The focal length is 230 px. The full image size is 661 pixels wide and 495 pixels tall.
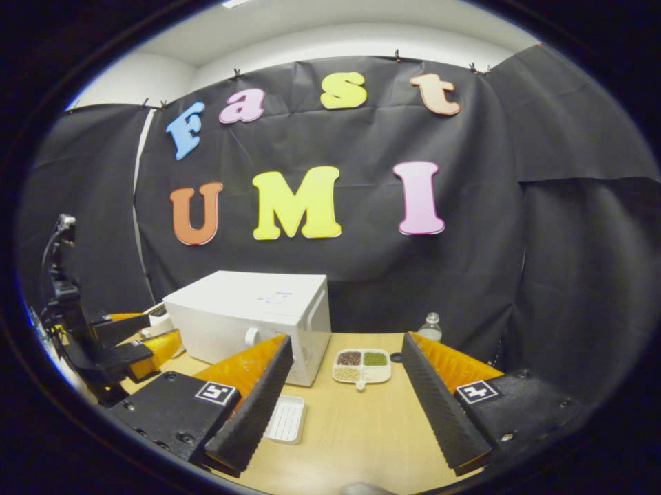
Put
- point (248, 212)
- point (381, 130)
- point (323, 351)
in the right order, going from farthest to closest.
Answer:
point (248, 212), point (381, 130), point (323, 351)

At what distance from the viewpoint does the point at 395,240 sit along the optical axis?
750 millimetres

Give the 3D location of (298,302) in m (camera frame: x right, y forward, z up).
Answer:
(-0.075, 0.493, -0.144)

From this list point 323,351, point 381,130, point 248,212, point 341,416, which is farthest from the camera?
point 248,212

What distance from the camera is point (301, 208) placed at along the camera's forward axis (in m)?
0.82

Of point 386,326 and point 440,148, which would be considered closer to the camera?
point 440,148

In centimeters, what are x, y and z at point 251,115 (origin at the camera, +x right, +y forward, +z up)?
(-35.3, 75.7, 65.9)

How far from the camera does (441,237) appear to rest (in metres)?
0.72

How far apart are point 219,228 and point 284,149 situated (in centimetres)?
46.8

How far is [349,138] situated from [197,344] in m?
0.95

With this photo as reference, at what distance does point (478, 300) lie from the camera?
0.72m

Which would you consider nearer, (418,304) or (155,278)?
(418,304)

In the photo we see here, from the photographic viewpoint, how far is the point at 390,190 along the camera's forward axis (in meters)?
0.74

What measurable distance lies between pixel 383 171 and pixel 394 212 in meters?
0.18

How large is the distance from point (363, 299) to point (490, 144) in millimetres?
886

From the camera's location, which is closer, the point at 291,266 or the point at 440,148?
the point at 440,148

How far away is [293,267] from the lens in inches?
33.76

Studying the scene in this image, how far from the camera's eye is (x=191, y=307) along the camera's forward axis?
1.470 feet

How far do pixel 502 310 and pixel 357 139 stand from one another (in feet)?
3.35

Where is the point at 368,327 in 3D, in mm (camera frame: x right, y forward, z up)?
(153, 828, -369)

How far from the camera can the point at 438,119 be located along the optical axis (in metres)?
0.64

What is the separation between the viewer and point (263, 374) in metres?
0.09

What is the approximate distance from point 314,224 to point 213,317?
52.2cm
